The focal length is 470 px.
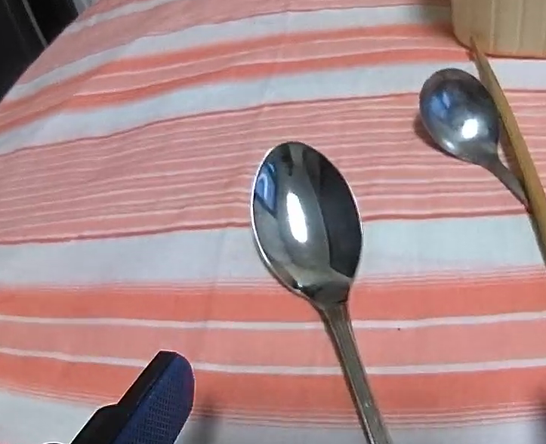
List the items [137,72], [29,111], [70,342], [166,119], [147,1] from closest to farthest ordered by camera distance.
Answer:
[70,342], [166,119], [137,72], [29,111], [147,1]

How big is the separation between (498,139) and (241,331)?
5.25 inches

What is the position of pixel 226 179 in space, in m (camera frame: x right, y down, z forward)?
(-0.022, -0.020, 0.217)

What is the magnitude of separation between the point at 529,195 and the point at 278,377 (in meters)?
0.116

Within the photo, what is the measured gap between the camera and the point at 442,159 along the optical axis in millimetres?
189

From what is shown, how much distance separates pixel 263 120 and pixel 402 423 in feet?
0.537

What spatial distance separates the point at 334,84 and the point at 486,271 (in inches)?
5.35

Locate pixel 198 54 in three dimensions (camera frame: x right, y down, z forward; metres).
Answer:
(-0.055, -0.113, 0.304)

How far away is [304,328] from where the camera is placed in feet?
0.518

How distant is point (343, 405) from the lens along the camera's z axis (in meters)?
0.137

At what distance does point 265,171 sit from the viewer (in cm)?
17.8

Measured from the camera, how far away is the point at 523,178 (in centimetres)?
16.4

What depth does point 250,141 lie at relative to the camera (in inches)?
9.03

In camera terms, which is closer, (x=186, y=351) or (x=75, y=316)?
(x=186, y=351)

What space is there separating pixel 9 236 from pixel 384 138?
0.214 meters

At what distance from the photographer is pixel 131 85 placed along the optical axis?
0.302 m

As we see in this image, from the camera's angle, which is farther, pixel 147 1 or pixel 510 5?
pixel 147 1

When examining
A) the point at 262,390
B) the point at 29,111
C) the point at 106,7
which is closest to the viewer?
the point at 262,390

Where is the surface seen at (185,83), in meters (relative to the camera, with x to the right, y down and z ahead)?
(-0.058, -0.086, 0.283)

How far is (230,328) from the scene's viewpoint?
0.166 metres

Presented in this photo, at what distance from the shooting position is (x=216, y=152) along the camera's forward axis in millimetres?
231

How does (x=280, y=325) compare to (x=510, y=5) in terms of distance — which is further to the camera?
(x=510, y=5)

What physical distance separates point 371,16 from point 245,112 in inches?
4.51
